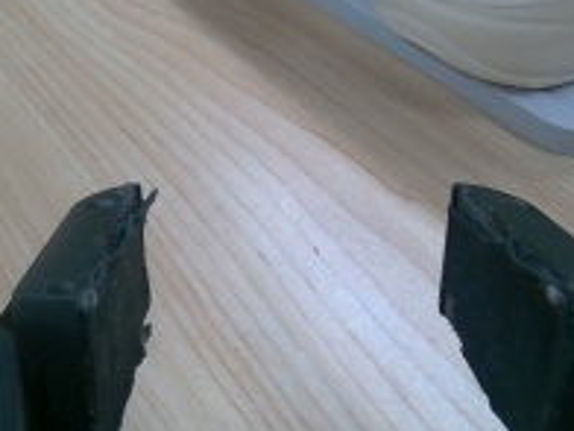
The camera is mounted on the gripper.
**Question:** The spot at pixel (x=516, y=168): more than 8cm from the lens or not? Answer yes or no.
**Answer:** Yes.

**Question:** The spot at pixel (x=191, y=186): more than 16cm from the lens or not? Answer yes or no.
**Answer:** Yes.

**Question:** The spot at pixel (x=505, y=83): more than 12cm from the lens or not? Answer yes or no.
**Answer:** Yes.

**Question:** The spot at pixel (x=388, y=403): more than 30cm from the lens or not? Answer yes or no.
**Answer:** No.

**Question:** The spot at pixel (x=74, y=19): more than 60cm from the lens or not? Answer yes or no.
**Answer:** No.

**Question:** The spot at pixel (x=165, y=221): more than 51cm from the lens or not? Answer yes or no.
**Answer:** No.

